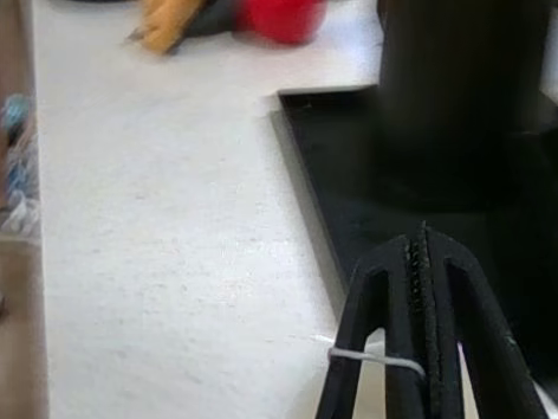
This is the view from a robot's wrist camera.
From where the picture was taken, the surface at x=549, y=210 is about 16 inches away.
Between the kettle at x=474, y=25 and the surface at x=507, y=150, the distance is 3 inches.
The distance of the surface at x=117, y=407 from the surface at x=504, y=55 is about 12 inches.
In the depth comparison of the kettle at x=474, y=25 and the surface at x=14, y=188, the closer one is the kettle at x=474, y=25.
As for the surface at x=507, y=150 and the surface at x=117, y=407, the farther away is the surface at x=507, y=150.
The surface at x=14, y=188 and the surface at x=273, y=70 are 54 inches apart.
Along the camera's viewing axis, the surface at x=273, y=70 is 28 inches out.
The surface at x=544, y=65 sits 18 inches from the camera.
